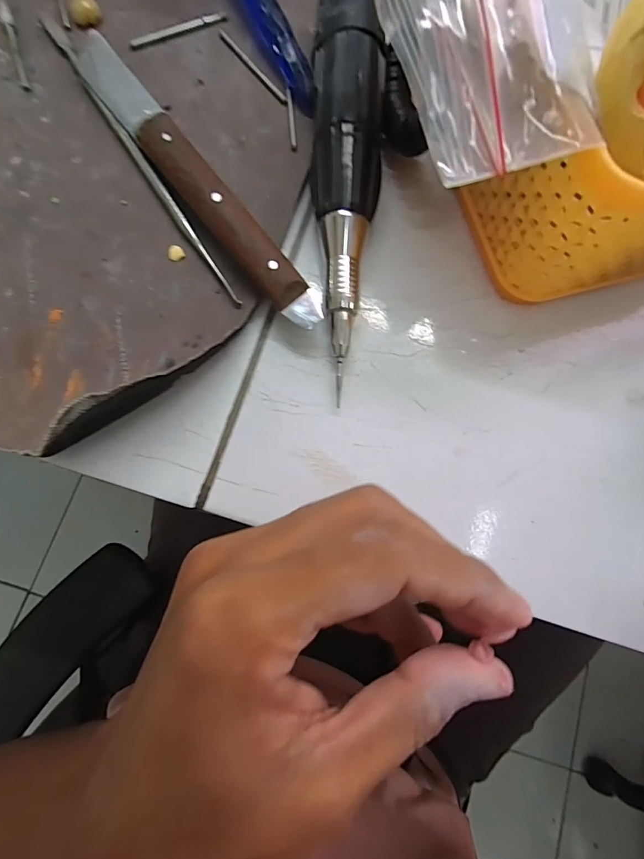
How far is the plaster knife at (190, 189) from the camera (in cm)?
15.5
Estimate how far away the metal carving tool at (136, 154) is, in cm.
15.9
